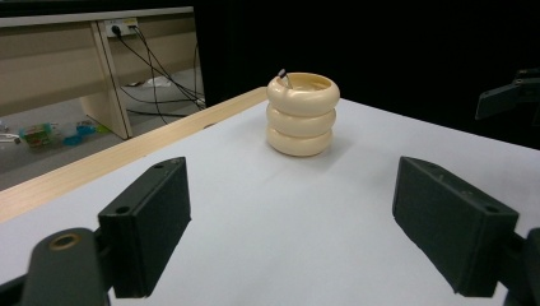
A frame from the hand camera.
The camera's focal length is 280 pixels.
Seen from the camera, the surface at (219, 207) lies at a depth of 363 mm.
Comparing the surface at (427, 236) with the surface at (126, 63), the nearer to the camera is the surface at (427, 236).
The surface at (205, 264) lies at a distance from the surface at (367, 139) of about 284 mm.
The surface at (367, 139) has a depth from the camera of 415 mm.
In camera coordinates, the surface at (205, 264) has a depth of 290 mm.
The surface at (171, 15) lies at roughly 1501 mm from the camera.
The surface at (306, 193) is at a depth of 347 mm.
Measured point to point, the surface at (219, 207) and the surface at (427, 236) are 306 mm apart.
